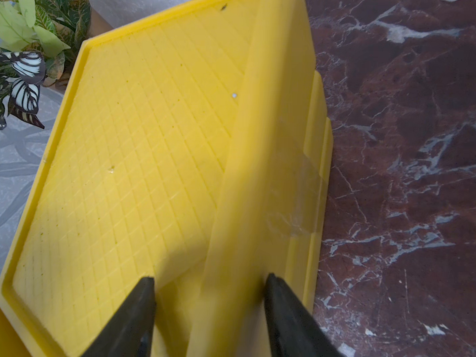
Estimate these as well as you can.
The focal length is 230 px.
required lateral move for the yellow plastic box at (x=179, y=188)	left
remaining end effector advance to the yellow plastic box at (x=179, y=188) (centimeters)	2.8
